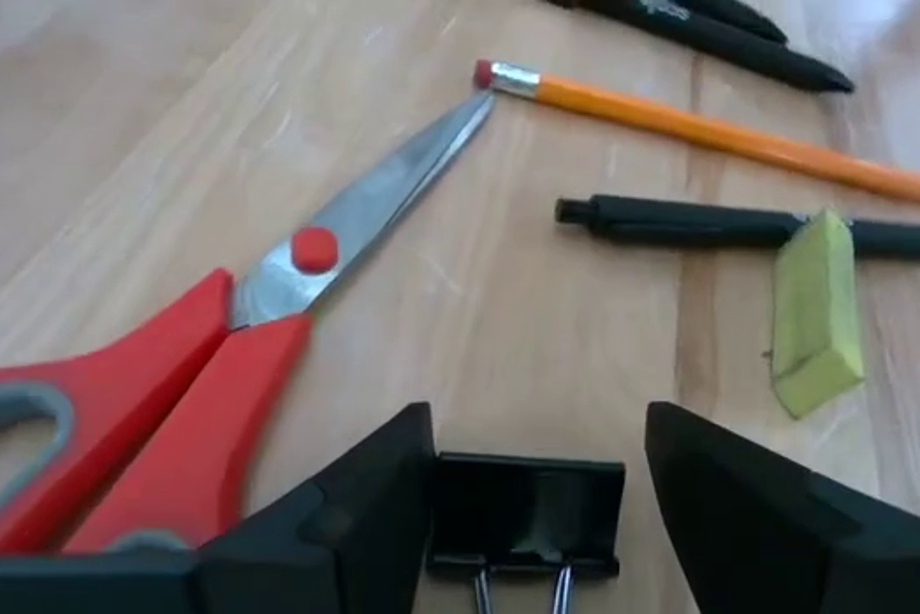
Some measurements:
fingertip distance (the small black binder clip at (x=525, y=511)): 2.3 cm.
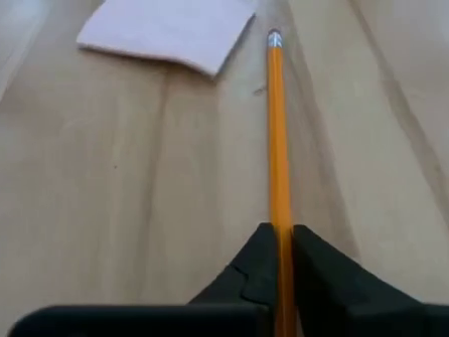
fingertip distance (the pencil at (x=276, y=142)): 3.6 cm.
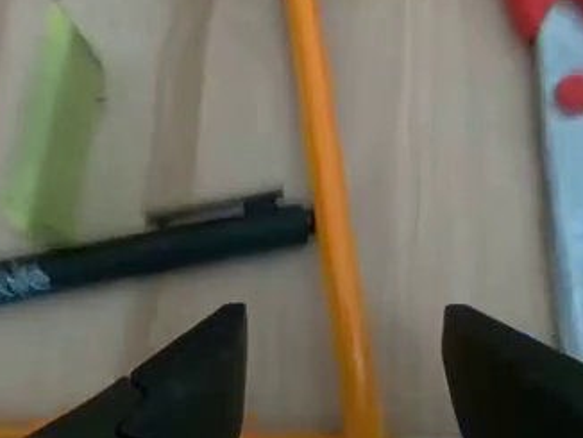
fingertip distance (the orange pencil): 3.0 cm.
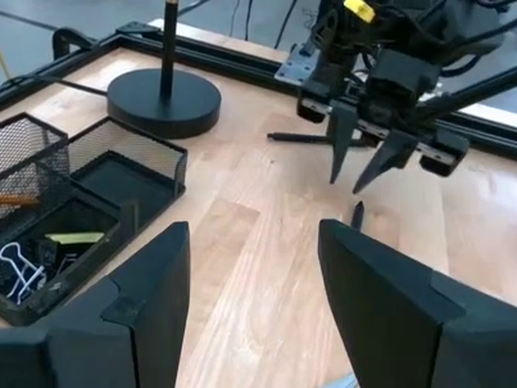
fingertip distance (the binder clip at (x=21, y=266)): 26.3 cm.
